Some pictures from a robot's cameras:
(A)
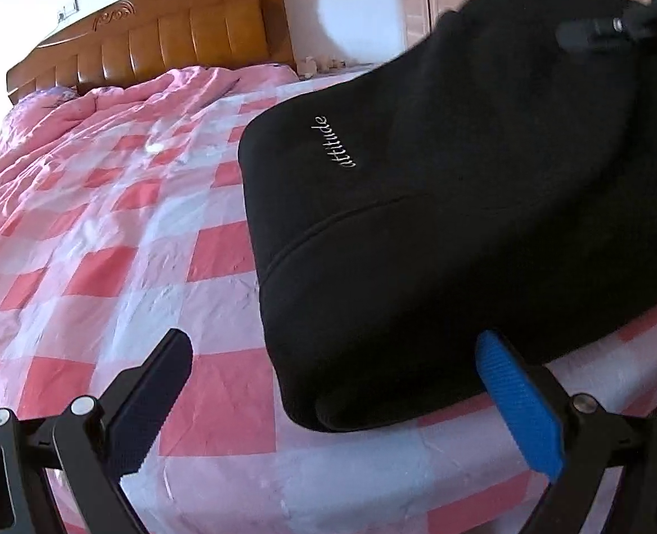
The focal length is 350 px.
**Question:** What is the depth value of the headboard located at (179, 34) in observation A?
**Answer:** about 1293 mm

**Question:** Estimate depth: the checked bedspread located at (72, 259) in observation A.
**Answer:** about 244 mm

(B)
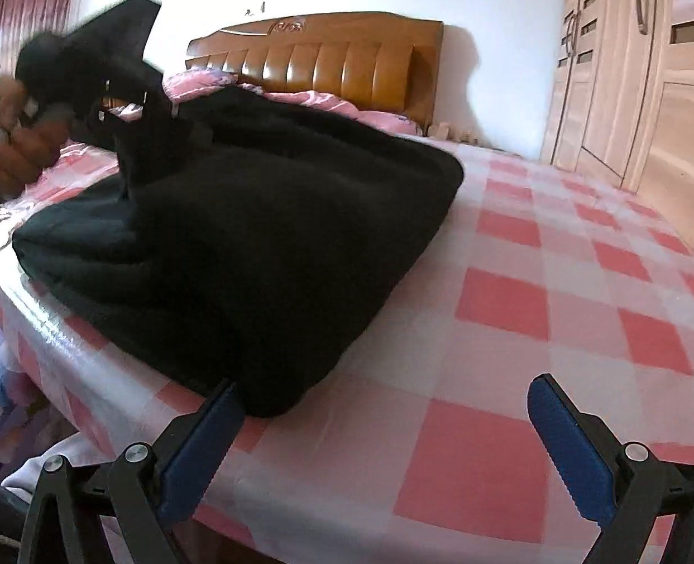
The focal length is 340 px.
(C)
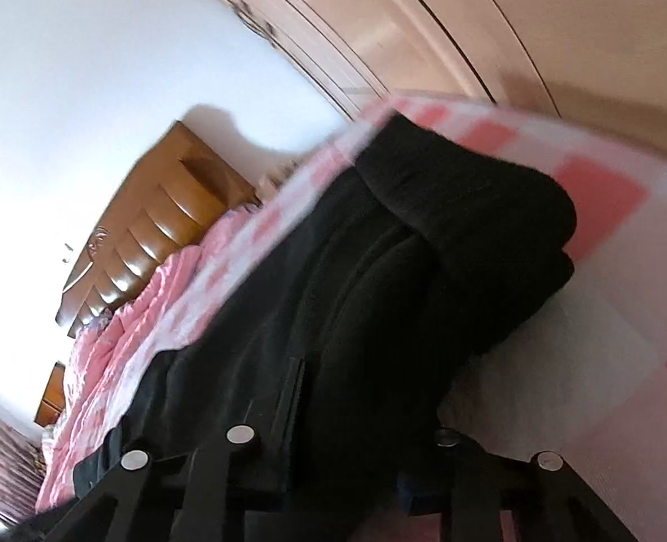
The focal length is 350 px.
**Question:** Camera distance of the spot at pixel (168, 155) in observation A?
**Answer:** about 383 mm

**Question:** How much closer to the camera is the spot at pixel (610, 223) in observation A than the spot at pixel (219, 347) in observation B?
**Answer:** 37 mm

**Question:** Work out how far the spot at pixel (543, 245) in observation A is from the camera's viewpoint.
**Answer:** about 103 mm

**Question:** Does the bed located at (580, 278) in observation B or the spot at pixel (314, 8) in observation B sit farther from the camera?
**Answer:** the spot at pixel (314, 8) in observation B

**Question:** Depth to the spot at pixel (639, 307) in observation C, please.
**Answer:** about 87 mm

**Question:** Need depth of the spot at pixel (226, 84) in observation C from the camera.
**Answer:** about 1569 mm

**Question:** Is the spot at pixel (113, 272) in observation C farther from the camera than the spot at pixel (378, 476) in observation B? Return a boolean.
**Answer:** true

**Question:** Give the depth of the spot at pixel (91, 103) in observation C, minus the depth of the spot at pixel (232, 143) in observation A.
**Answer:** 1106 mm

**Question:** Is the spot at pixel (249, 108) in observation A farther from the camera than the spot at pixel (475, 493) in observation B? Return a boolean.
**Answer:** true

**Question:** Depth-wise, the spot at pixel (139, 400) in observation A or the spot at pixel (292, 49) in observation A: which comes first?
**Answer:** the spot at pixel (139, 400) in observation A

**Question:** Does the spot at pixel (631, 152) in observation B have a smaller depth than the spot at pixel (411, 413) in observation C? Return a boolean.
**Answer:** false

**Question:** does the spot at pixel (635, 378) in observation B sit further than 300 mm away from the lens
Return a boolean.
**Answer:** false

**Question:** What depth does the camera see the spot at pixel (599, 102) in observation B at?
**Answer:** about 676 mm

